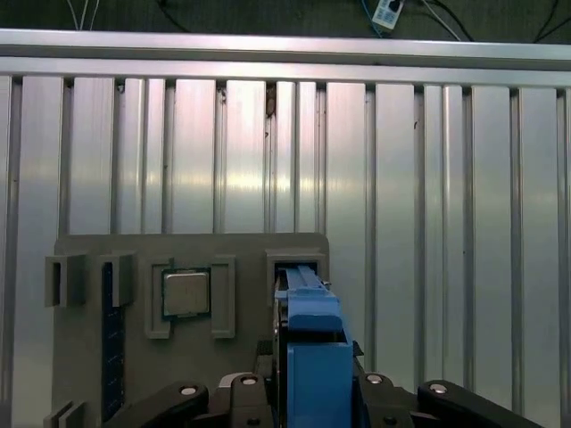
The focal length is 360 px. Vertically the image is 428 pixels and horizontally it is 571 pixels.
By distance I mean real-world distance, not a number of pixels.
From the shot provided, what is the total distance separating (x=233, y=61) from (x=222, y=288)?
0.180 metres

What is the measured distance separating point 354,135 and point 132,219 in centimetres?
18.8

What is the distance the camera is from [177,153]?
279mm

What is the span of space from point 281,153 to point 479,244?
0.176m

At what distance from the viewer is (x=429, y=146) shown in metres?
0.286

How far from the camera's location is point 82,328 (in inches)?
10.30

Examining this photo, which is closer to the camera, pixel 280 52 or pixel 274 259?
pixel 274 259

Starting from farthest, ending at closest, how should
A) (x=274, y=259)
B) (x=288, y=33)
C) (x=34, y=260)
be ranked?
1. (x=288, y=33)
2. (x=34, y=260)
3. (x=274, y=259)

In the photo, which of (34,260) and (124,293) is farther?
(34,260)

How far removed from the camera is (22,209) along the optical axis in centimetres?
27.3

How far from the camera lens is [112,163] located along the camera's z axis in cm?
27.6

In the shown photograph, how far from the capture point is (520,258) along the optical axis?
28.6 cm

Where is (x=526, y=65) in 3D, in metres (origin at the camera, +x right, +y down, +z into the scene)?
(0.203, -0.127, 0.292)

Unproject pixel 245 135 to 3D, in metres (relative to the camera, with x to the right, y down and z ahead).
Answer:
(-0.030, -0.065, 0.281)

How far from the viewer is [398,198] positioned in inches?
11.15

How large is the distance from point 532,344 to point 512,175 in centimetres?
13.8

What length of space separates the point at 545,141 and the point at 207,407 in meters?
0.324

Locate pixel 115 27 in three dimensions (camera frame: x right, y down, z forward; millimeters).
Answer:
(-541, -616, 1128)

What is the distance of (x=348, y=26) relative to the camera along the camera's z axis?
45.36 inches

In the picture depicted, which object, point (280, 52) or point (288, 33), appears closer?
point (280, 52)

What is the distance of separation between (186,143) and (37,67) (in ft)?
0.433

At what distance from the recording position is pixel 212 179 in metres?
0.278

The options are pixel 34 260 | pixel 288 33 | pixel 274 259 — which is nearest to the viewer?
pixel 274 259
